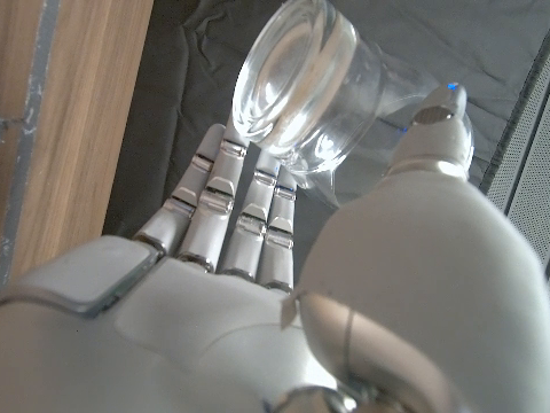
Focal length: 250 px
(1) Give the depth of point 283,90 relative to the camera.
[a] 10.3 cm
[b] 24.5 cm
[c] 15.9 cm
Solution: [a] 10.3 cm
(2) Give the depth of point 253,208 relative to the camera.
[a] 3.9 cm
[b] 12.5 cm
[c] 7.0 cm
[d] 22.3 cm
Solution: [b] 12.5 cm
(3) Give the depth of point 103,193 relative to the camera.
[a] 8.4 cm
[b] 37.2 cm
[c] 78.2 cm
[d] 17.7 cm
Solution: [b] 37.2 cm
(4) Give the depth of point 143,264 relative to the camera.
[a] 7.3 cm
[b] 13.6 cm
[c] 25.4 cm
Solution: [a] 7.3 cm
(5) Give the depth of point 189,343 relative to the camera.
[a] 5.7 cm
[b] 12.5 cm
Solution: [a] 5.7 cm
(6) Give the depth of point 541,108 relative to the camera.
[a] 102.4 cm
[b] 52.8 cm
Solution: [a] 102.4 cm
